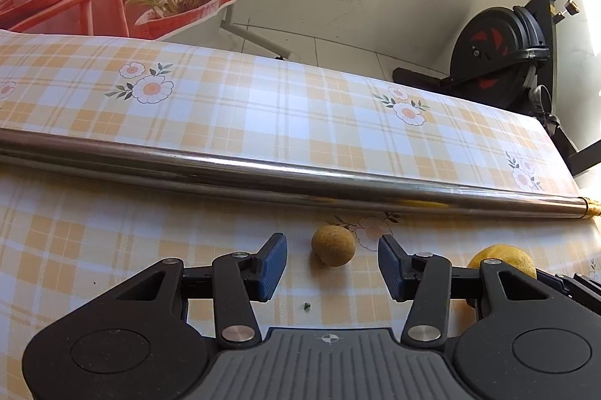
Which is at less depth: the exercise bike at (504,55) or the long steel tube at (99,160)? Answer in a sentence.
From the camera's viewpoint, the closer of the exercise bike at (504,55) and the long steel tube at (99,160) is the long steel tube.
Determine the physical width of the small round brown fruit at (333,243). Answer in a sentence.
The true width of the small round brown fruit at (333,243) is 1.1 in.
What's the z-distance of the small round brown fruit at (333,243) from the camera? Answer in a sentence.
The range from the camera to the small round brown fruit at (333,243) is 7.7 in.
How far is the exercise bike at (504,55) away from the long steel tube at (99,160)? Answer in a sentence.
The actual distance between the exercise bike at (504,55) and the long steel tube at (99,160) is close to 45.9 in.
